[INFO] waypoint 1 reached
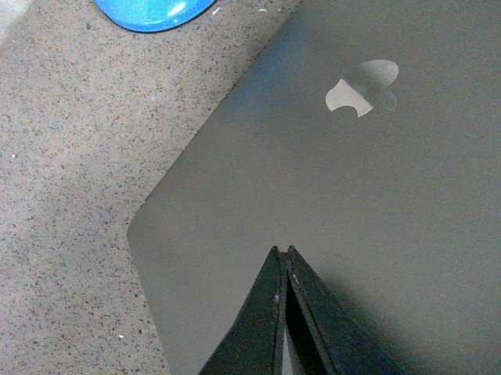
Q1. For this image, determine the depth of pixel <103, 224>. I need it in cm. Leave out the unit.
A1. 23.8

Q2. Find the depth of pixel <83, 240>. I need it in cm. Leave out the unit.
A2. 24.1

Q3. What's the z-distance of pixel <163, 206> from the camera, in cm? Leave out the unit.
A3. 21.9

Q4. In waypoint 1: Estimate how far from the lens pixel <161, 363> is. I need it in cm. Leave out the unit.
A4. 20.9

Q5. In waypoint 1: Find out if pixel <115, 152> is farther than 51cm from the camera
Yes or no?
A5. no

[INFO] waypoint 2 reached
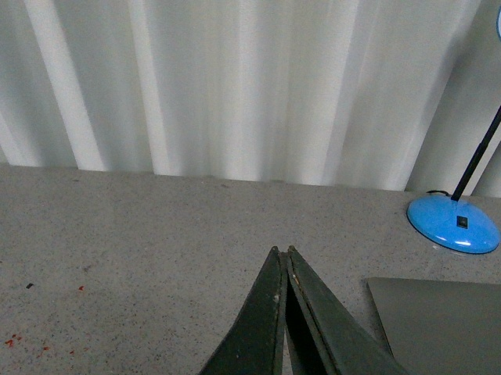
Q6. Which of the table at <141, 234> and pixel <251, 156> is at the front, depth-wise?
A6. table at <141, 234>

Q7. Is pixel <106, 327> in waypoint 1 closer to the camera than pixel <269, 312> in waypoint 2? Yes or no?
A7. no

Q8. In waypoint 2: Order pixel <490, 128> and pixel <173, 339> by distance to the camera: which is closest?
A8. pixel <173, 339>

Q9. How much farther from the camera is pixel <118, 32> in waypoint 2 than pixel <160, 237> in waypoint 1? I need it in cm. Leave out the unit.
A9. 28.0

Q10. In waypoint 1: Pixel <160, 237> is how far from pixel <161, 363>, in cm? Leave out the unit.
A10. 8.4

